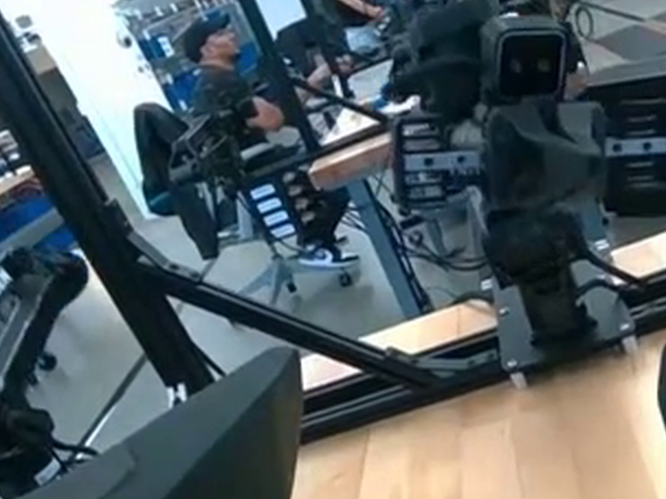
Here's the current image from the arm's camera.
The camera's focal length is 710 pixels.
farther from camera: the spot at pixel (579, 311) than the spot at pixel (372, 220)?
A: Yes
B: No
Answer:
B
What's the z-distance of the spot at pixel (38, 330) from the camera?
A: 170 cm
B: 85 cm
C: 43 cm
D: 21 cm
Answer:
B
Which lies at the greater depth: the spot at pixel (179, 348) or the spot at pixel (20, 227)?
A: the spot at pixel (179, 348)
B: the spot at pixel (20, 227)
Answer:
B
